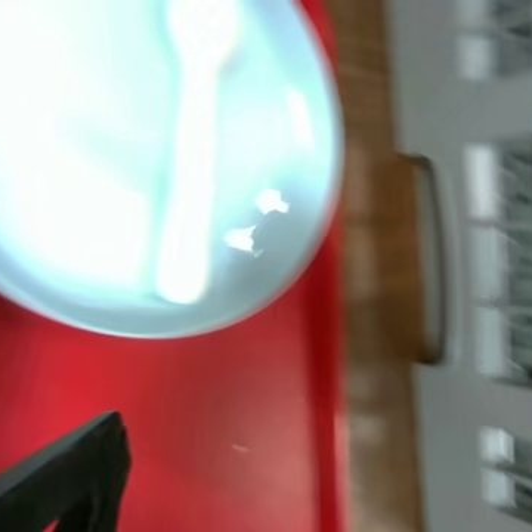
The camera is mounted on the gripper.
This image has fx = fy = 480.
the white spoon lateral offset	Left by 7.0 centimetres
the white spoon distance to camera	22.3 centimetres
